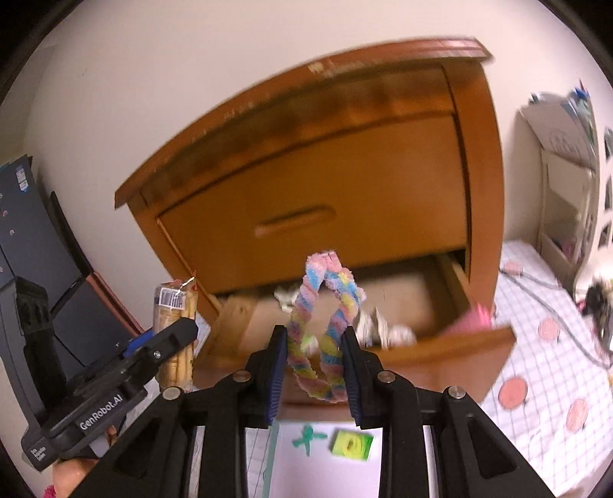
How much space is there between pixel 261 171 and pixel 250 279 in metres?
0.15

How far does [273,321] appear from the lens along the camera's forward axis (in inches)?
16.08

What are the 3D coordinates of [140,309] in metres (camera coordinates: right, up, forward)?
(-1.031, -0.246, 1.147)

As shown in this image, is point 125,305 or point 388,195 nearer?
point 388,195

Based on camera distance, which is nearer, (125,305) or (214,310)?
(214,310)

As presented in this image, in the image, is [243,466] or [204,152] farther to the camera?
[204,152]

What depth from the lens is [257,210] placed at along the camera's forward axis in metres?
0.26

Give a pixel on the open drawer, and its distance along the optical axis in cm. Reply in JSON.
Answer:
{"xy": [383, 303], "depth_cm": 35.3}

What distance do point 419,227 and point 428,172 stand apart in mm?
62

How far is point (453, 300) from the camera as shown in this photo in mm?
290

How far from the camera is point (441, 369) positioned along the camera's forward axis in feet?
0.53

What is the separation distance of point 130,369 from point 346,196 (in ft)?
0.76

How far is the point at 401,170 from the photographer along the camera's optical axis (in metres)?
0.20

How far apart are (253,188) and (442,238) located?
216 millimetres

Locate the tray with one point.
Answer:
[326, 475]

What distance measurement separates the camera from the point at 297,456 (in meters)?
0.34

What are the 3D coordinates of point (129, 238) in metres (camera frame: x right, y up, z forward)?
(-0.815, 0.140, 0.827)

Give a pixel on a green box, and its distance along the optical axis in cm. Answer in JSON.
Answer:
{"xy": [353, 444], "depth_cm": 30.9}

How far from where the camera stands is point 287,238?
27.3 centimetres

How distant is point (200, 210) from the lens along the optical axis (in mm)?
266
